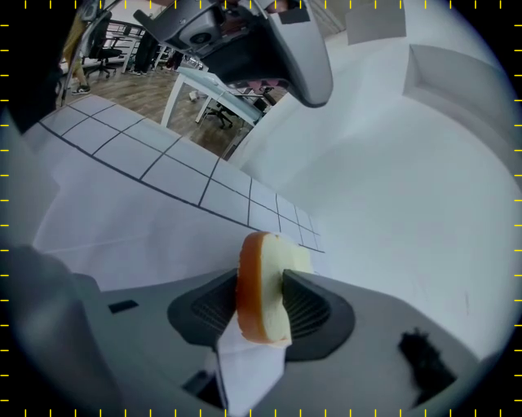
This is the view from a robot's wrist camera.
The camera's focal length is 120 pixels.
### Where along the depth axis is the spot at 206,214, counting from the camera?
About 0.134 m.

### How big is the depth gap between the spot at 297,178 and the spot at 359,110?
About 0.232 m.

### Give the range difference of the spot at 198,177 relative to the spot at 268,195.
About -0.098 m.

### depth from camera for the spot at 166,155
About 0.127 m.

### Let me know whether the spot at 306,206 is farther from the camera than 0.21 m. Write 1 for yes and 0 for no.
1

